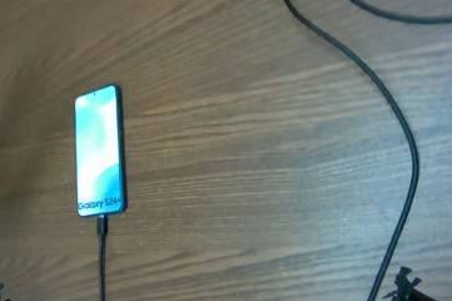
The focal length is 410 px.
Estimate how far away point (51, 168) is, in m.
0.554
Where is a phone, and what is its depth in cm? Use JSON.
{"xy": [97, 105], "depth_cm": 51.2}
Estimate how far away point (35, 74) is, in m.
0.600
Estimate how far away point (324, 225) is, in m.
0.359
